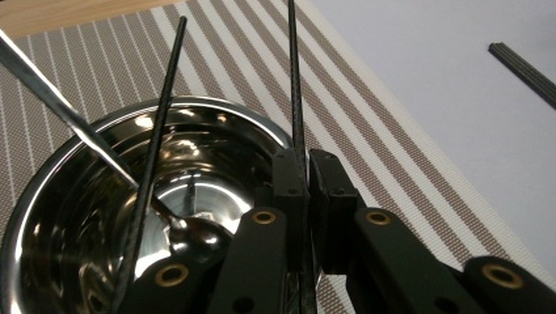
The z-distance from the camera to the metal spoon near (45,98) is 13.2 cm.
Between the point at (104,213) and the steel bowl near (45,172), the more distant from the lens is the point at (104,213).
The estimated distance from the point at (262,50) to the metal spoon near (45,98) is 16.9 cm.
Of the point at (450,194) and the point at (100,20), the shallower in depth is the point at (450,194).
